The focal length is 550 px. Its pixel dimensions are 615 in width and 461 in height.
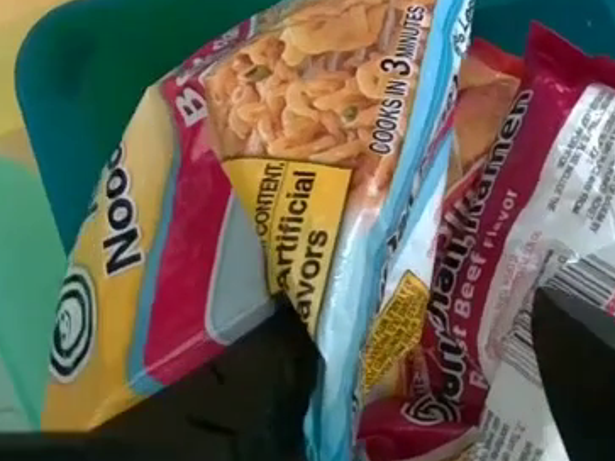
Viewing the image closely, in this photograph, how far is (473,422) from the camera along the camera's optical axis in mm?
128

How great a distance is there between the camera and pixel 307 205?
9.1 cm

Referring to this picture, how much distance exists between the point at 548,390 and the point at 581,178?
0.05m

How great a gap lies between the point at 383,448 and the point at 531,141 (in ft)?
0.28

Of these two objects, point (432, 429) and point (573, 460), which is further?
point (432, 429)

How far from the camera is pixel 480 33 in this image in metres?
0.19

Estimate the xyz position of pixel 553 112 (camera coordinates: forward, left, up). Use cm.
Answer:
(12.8, -6.0, 2.9)

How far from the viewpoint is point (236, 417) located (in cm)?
6.5

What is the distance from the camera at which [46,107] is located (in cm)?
15.0

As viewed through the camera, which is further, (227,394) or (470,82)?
(470,82)

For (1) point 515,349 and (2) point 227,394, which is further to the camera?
(1) point 515,349

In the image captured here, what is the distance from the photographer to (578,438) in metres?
0.09

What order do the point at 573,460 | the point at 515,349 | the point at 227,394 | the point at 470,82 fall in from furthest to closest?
the point at 470,82 > the point at 515,349 > the point at 573,460 > the point at 227,394

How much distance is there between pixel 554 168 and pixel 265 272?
75 mm

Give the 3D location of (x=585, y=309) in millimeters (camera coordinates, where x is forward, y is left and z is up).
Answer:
(92, -49, -14)

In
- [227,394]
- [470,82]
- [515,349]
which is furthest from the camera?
[470,82]

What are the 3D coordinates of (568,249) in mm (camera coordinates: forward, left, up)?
(116, -58, -4)

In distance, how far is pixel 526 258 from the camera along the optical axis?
12.1 centimetres

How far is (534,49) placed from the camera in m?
0.14

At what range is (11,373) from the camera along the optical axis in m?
0.22

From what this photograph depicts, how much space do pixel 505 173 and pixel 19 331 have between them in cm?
18.3

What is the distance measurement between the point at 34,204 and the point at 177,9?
0.356 feet

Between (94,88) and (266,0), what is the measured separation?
0.170 ft
